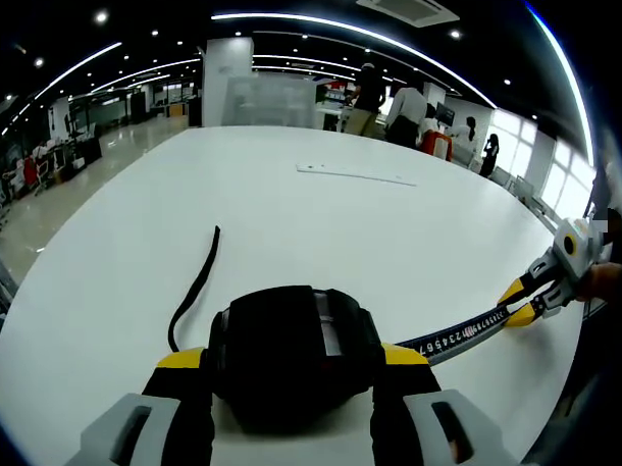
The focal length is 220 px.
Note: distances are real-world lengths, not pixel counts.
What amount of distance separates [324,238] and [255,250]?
83 millimetres

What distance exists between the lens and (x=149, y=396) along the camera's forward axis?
44 mm

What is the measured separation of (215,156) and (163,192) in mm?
186

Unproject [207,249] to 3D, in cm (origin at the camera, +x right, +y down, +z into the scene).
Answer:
(-11.1, 1.7, 21.3)

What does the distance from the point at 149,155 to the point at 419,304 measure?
694 mm

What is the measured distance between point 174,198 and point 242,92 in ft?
3.012

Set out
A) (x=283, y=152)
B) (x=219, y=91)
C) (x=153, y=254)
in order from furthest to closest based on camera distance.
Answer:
(x=219, y=91)
(x=283, y=152)
(x=153, y=254)

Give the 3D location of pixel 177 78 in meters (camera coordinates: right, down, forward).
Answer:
(-3.372, -4.093, 3.704)

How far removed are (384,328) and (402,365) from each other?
0.096m

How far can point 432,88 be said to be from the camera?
4.743m

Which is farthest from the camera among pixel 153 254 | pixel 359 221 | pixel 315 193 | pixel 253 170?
pixel 253 170

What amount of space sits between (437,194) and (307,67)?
6516 mm

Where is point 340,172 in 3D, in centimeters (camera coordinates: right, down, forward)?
(6.1, -12.6, 43.7)

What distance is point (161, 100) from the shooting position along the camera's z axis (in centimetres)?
386.3

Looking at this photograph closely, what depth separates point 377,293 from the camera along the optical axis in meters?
0.196

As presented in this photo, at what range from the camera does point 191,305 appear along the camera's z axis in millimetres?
153

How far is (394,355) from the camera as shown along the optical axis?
0.272 feet

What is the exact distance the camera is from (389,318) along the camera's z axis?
0.174 metres

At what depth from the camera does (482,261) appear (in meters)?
0.264

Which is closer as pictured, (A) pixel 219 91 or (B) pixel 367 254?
(B) pixel 367 254

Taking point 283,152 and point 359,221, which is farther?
point 283,152

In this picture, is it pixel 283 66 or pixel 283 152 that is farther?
pixel 283 66

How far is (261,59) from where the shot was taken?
4550 millimetres
